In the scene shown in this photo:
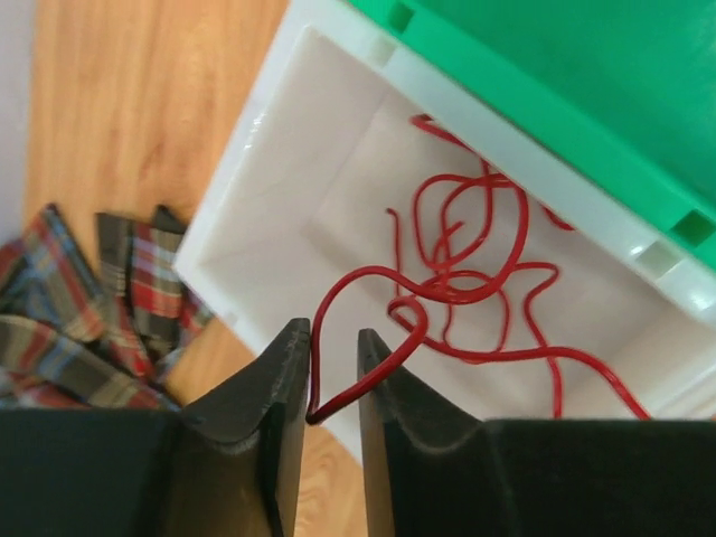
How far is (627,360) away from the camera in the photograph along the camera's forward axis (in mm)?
187

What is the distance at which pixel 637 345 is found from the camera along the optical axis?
189 mm

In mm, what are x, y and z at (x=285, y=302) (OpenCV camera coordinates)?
(-30, 14, 199)

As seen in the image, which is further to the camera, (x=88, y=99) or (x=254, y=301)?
(x=88, y=99)

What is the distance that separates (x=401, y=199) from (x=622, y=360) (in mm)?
112

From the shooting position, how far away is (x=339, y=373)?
0.633ft

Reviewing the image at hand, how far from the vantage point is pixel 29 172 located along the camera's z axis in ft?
1.200

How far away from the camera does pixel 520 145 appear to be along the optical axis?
0.124 metres

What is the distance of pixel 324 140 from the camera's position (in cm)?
20.0

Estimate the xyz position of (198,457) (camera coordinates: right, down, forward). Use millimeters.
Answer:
(-13, 15, 39)

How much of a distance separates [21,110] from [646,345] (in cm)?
41.7

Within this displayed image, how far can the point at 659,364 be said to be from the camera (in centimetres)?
16.2

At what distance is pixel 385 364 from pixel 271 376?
0.084 feet

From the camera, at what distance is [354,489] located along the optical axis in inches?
11.22

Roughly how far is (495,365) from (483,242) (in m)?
0.057

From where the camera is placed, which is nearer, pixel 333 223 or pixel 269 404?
pixel 269 404

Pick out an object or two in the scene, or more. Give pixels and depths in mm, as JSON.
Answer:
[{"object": "white bin", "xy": [245, 168], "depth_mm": 169}]

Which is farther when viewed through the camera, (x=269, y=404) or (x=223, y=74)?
(x=223, y=74)
